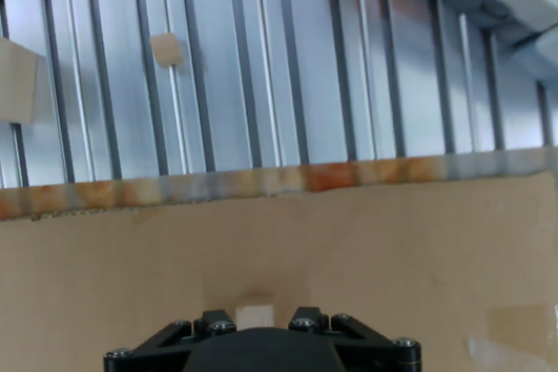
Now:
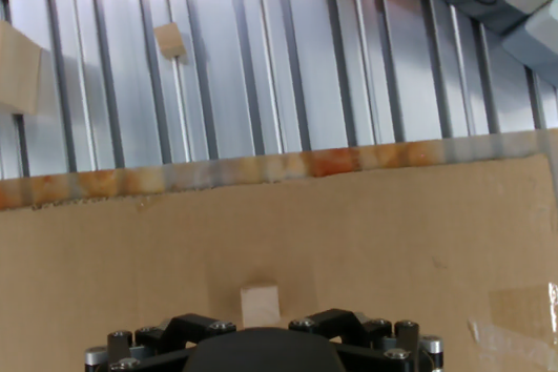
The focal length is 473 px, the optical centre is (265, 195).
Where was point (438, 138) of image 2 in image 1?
[441, 153]
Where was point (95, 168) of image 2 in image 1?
[92, 178]
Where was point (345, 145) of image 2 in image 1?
[344, 157]
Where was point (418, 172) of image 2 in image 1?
[419, 188]
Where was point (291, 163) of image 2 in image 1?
[289, 176]
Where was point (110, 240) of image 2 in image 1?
[108, 250]
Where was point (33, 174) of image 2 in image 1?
[31, 184]
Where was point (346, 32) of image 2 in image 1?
[348, 40]
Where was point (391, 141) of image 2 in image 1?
[392, 154]
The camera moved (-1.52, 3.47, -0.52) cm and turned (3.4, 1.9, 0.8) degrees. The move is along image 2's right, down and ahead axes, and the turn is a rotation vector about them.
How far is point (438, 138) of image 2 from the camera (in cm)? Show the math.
Match in image 1: (441, 153)
Lens distortion: small
Corrected for the turn = (441, 153) rotated by (-3.4, -1.9, -0.8) degrees = (422, 179)
Shift in y = 179 - 138 = 41 px
Pixels from centre = 179 - 195 = -16 px
Depth = (focal length * move down - pixels from centre * move ahead) / shift = (473 * 3.47 - (-16) * (-0.52)) / 41 = (1641.31 - 8.32) / 41 = 1632.99 / 41 = 39.8 cm
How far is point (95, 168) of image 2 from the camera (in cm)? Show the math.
Match in image 1: (92, 178)
Lens distortion: small
Corrected for the turn = (92, 178) rotated by (-3.4, -1.9, -0.8) degrees = (74, 209)
Shift in y = 209 - 168 = 41 px
Pixels from centre = 209 - 195 = 14 px
Depth = (focal length * move down - pixels from centre * move ahead) / shift = (473 * 3.47 - 14 * (-0.52)) / 41 = (1641.31 - (-7.28)) / 41 = 1648.59 / 41 = 40.2 cm
